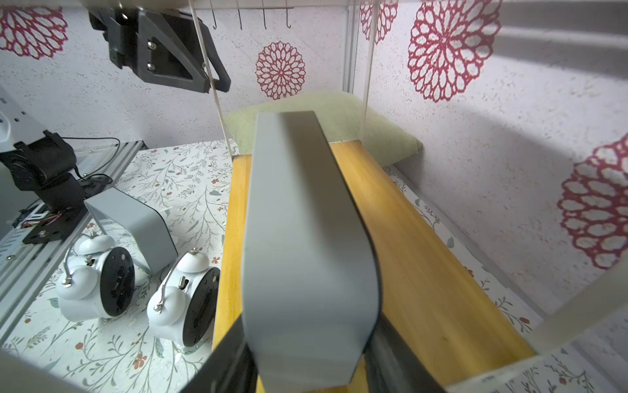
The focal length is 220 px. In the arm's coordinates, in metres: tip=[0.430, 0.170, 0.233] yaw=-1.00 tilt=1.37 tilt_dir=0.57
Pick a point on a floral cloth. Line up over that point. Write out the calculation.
Floral cloth: pixel (105, 355)
Going straight down, the gripper lands at: (313, 317)
Offset right in the picture ~ -0.265 m
Offset up in the picture ~ 0.055 m (as if seen from straight overhead; perspective puts the point's pixel below the landing spot)
Picture right, in the arm's axes = (cos(yaw), sin(yaw)) = (cos(-1.00), sin(-1.00)) = (0.540, -0.841)
Picture up, in the arm's axes = (-sin(yaw), cos(yaw)) = (0.841, 0.540)
Move = offset right * picture right + offset up * picture up = -0.265 * (0.540, -0.841) + 0.055 * (0.841, 0.540) = (-0.097, 0.253) m
Goal = tip + move = (0.430, 0.170) + (-0.097, 0.253) = (0.333, 0.423) m
Length of the move = sqrt((-0.097)**2 + 0.253**2) = 0.271 m
Lined up already (within 0.02 m)? 0.271 >= 0.02, so no
